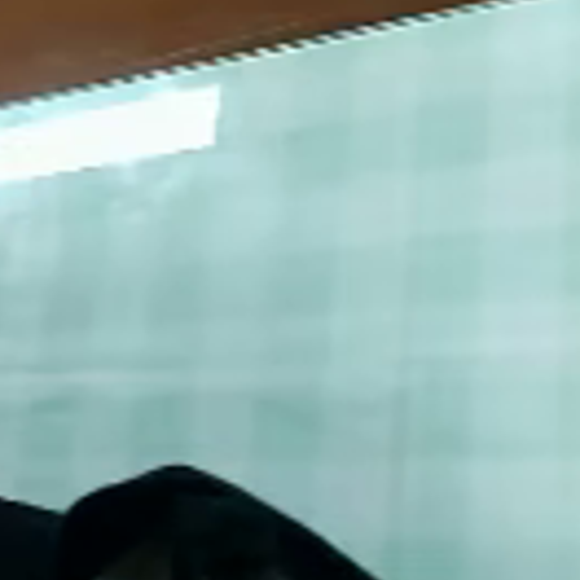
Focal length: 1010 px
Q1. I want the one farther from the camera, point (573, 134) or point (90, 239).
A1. Point (90, 239).

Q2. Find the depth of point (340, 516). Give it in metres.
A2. 0.508 meters.

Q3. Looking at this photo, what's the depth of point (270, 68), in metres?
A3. 0.632 meters.

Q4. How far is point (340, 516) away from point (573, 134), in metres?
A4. 0.226 meters.

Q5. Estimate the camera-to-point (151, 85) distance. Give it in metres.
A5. 0.667 meters.

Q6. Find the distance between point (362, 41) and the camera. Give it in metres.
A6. 0.609 meters.

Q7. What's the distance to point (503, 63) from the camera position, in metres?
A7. 0.565 meters.

